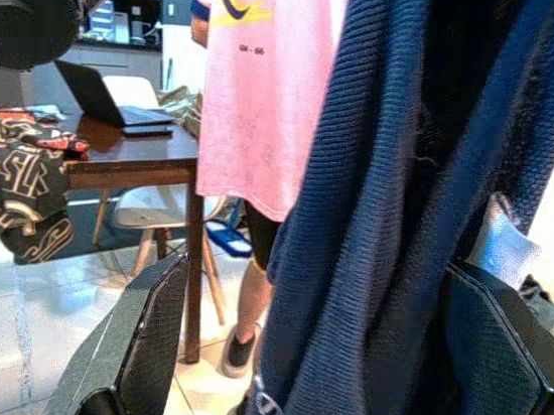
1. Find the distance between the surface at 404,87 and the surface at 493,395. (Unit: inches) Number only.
2.5
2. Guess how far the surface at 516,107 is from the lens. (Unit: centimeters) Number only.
8.7
